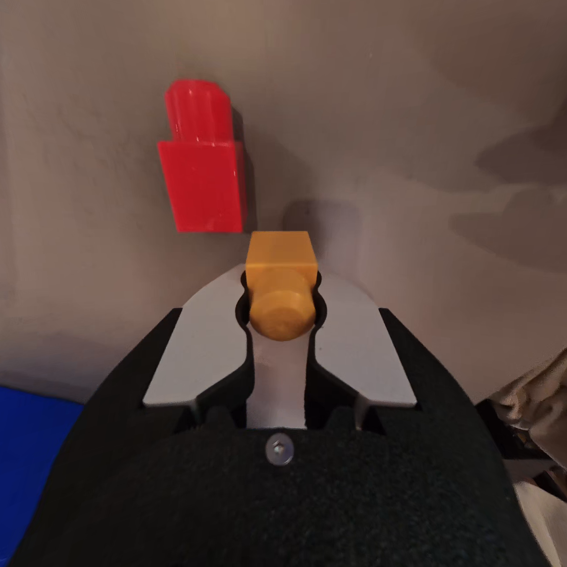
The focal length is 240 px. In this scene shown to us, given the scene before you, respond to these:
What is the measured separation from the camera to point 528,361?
215mm

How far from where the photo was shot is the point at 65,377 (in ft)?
0.69

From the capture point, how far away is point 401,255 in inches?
6.22

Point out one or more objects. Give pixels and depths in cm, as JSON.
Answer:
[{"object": "grey worktop", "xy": [399, 107], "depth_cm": 11.7}]

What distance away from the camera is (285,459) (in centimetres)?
5.0

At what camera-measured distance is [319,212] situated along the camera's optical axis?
142 millimetres

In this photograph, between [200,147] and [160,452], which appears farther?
[200,147]

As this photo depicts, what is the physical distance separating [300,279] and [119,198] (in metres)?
0.12

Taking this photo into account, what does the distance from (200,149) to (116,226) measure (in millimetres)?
84

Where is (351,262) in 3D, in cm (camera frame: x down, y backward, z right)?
(-1.4, -16.0, 4.6)

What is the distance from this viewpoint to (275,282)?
93 millimetres

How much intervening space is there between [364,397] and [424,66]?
0.14 metres

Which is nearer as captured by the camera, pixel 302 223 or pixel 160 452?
pixel 160 452

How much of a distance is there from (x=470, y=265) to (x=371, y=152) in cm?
10.6

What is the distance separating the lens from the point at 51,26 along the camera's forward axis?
9.9 cm

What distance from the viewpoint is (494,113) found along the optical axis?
11.9cm

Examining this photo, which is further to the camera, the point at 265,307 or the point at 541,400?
the point at 541,400

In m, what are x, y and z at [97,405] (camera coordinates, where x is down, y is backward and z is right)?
(0.031, -0.060, -0.047)
